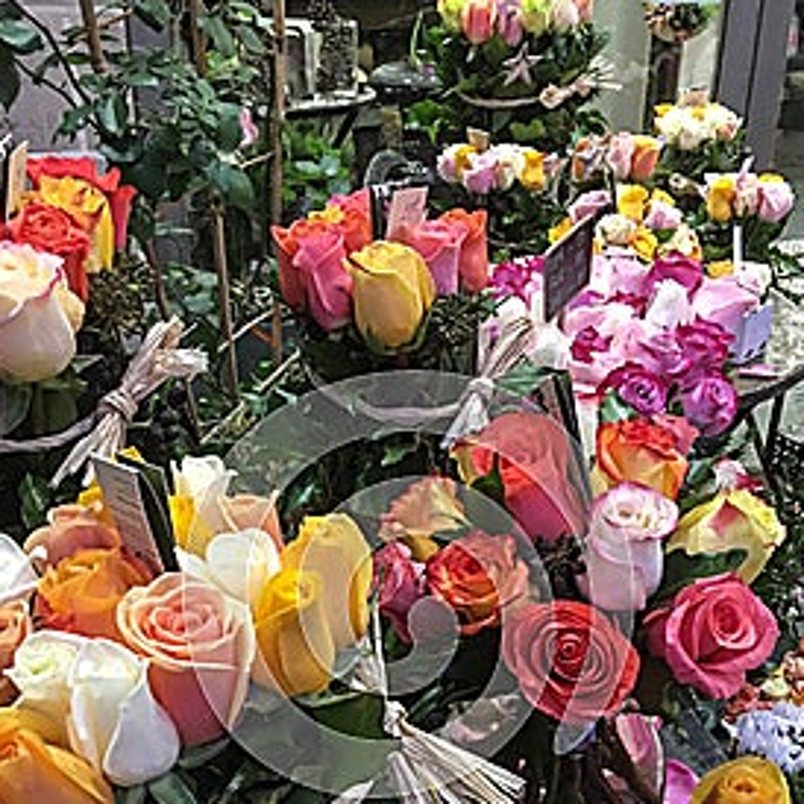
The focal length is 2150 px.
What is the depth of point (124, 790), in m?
0.89
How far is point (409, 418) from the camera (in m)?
1.20
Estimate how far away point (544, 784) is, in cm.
111.3
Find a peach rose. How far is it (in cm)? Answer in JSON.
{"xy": [192, 652], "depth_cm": 88.5}
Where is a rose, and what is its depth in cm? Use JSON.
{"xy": [30, 793], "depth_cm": 85.8}
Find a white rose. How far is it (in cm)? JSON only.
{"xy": [118, 714], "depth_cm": 87.3}
